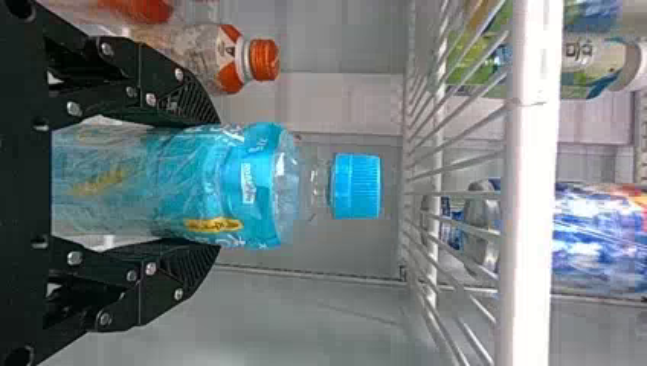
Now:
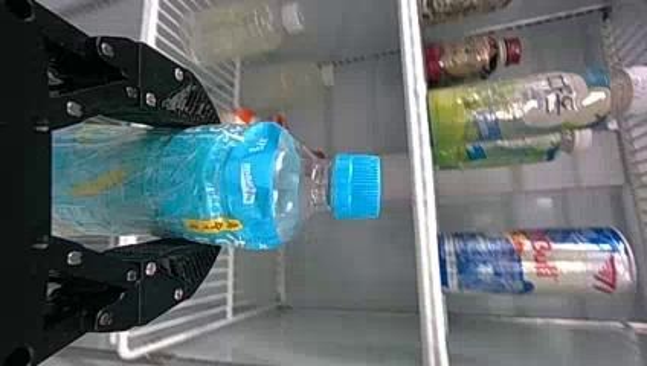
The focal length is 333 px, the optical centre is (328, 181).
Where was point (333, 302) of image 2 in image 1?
[265, 258]
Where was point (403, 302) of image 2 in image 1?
[355, 263]
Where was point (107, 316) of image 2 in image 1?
on the gripper
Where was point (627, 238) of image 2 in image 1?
hidden
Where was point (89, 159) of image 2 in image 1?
moved
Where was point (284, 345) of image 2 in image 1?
[193, 335]
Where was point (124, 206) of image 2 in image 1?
moved
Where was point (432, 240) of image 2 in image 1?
[553, 191]
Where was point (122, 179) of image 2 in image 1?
moved
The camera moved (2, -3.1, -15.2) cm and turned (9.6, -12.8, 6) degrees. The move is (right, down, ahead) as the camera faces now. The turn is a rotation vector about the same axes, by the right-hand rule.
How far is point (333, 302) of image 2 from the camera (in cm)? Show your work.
Match in image 1: (265, 258)
Lens distortion: small
With the camera's turn undone = (265, 258) rotated by (-9.6, 12.8, -6) degrees = (351, 321)
Shift in y = 321 - 302 = 19 px
Pixels from centre = 321 - 181 = 140 px
Depth = (focal length × move down - pixels from centre × move ahead) / shift = (333 × (-3.1) - 140 × (-15.2)) / 19 = (-1032.3 - (-2128)) / 19 = 1095.7 / 19 = 57.7 cm
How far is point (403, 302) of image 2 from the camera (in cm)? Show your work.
Match in image 1: (355, 263)
Lens distortion: small
With the camera's turn undone = (355, 263) rotated by (-9.6, 12.8, -6) degrees = (449, 323)
Shift in x = 449 - 403 = 46 px
Pixels from centre = 449 - 328 = 121 px
Depth = (focal length × move right - pixels from centre × move ahead) / shift = (333 × 2 - 121 × (-15.2)) / 46 = (666 - (-1839.2)) / 46 = 2505.2 / 46 = 54.5 cm
